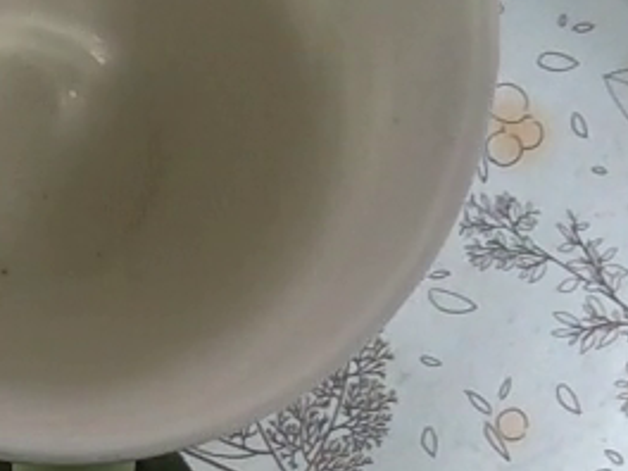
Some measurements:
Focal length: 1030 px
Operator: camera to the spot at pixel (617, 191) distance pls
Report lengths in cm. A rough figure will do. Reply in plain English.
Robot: The camera is separated from the spot at pixel (617, 191) by 25 cm.
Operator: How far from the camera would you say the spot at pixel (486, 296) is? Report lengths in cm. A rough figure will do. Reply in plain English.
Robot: The spot at pixel (486, 296) has a depth from the camera of 25 cm.
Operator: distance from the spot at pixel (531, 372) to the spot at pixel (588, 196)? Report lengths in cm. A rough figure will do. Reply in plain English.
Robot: Straight-line distance, the spot at pixel (531, 372) to the spot at pixel (588, 196): 4 cm.
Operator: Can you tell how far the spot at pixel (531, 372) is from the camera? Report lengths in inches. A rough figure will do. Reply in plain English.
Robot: Along the camera's viewing axis, the spot at pixel (531, 372) is 10 in out.
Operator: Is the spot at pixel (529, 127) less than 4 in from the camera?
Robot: No.
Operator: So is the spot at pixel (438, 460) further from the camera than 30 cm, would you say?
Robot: No.
